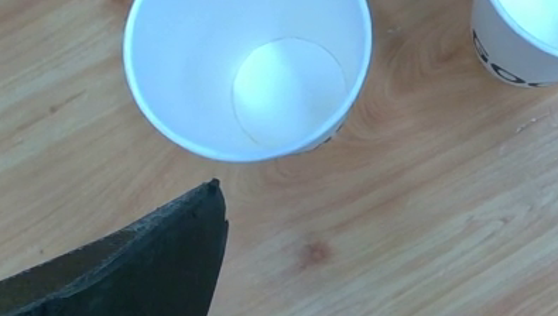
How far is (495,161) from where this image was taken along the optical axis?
31.0 centimetres

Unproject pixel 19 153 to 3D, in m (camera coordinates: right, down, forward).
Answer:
(-0.133, -0.003, 0.353)

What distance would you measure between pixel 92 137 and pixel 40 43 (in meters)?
0.060

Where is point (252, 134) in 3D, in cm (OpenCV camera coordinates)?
(-1.3, -1.2, 33.0)

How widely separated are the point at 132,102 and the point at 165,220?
0.234 meters

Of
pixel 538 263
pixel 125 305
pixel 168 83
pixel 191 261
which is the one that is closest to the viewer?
pixel 125 305

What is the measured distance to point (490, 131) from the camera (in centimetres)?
31.2

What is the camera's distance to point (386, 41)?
0.326 metres

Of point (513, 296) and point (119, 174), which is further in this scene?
point (119, 174)

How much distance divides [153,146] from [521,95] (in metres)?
0.198

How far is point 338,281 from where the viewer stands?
0.319 metres

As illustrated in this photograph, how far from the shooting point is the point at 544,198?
30.4cm

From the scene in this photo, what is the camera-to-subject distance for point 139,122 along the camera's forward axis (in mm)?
344

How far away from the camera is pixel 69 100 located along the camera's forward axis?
13.84 inches

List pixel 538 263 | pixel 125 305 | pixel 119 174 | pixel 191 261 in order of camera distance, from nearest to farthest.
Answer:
pixel 125 305
pixel 191 261
pixel 538 263
pixel 119 174

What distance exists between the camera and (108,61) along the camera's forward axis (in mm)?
350

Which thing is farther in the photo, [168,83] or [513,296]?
[513,296]

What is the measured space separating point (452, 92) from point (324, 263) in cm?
11.3

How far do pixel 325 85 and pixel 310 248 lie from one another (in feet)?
0.282

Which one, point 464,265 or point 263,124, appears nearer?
point 464,265

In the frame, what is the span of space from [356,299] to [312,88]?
4.43 inches

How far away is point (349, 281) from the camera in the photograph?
1.042 feet

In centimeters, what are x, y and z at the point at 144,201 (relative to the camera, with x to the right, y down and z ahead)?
(-6.7, 2.2, 33.9)
